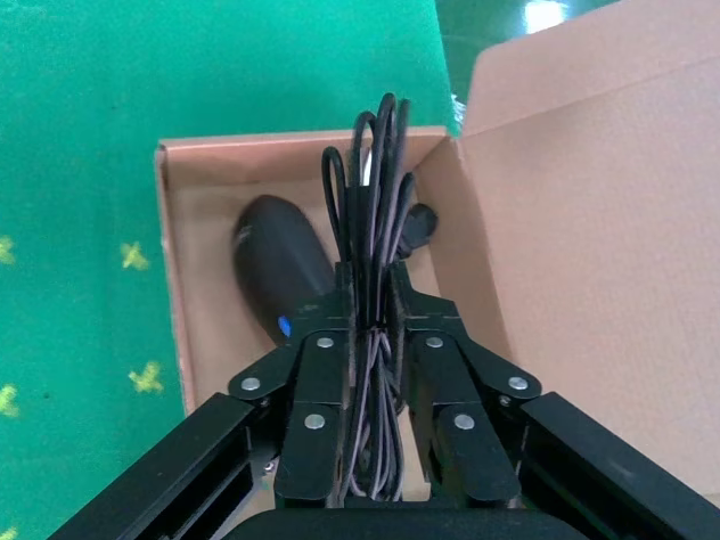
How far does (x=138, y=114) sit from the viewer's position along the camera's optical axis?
1.036ft

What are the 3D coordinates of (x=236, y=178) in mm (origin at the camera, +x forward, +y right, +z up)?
(318, -80, 59)

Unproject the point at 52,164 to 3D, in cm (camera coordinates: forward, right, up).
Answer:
(28.8, -18.2, 6.3)

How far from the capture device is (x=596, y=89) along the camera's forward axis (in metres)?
0.29

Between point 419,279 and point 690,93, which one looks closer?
point 690,93

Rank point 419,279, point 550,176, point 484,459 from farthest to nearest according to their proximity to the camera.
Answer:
point 419,279 → point 550,176 → point 484,459

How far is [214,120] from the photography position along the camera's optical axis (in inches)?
13.18

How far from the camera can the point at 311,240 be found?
11.24 inches

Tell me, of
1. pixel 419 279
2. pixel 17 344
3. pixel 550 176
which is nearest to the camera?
pixel 17 344

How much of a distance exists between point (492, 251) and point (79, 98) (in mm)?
275

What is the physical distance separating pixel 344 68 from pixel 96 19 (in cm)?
17.4

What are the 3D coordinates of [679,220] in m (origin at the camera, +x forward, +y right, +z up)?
(0.274, 0.173, 0.027)

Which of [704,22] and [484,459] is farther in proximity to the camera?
[704,22]

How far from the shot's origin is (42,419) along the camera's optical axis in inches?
9.97

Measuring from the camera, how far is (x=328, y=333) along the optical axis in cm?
11.6

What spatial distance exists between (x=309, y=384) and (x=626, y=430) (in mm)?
243

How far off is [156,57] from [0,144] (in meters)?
0.11

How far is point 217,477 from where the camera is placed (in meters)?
0.09

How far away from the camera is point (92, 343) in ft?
0.89

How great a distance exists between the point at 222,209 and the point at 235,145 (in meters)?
0.05

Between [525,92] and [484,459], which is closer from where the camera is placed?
[484,459]

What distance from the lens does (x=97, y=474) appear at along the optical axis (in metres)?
0.26

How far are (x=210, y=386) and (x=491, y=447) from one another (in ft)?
0.78
